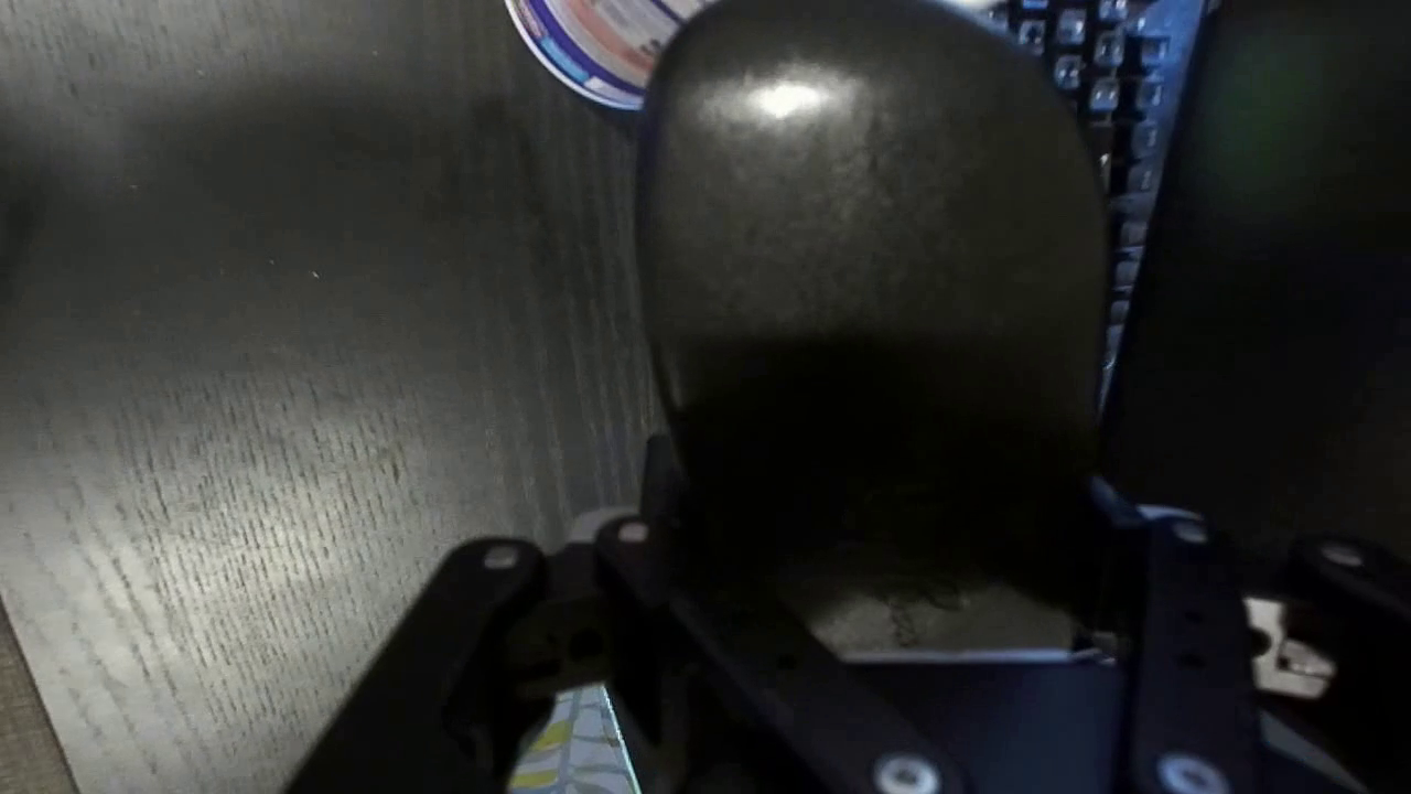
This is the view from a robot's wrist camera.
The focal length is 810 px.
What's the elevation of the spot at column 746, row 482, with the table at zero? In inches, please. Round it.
around 10 inches

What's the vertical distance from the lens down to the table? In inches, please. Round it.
around 14 inches

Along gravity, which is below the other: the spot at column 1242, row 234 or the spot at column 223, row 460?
the spot at column 223, row 460

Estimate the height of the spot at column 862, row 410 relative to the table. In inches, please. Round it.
around 10 inches

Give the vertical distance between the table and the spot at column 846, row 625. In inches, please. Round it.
around 10 inches

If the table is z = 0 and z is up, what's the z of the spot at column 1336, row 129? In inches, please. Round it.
around 1 inch

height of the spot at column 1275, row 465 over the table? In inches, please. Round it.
around 3 inches

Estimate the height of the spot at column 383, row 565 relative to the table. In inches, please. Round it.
around 0 inches

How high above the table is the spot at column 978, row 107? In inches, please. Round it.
around 10 inches

